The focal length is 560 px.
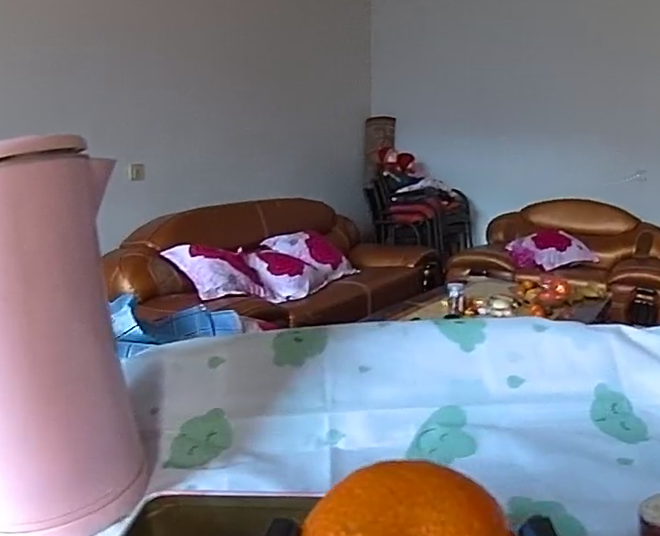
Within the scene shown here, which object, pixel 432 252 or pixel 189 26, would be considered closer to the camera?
pixel 189 26

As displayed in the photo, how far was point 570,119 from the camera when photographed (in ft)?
13.039

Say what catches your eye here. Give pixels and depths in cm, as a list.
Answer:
- open metal tin (172, 511): 24.5 cm
- pink kettle (8, 352): 26.2 cm

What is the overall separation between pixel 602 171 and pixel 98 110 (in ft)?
11.367

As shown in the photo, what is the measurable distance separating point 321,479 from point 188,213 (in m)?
2.768

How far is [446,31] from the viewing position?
4.423 meters

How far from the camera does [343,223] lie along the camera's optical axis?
3966mm

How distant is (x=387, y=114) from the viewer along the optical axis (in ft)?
15.718

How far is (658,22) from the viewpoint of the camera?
351.8 centimetres

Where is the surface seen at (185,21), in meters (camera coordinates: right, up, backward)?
(-0.896, 1.516, -3.058)

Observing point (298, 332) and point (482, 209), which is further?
point (482, 209)

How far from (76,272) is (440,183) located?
434.8 centimetres

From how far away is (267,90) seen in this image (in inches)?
146.60

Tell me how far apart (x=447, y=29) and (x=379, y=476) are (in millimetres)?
4897

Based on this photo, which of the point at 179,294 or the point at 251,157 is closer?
the point at 179,294

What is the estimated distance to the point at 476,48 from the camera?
169.55 inches

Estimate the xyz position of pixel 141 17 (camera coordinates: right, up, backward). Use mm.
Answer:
(-1077, 1445, -2789)

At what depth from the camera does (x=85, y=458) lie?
289 mm
